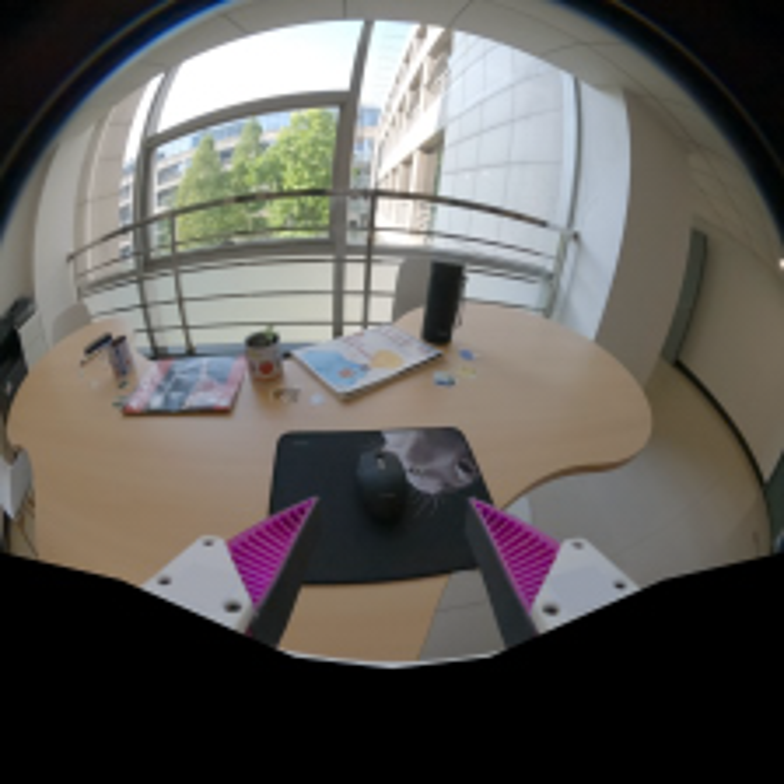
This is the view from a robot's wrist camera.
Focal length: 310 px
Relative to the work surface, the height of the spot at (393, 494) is 0.037 m.
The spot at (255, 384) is 0.000 m above the work surface.
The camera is 0.345 m above the work surface.
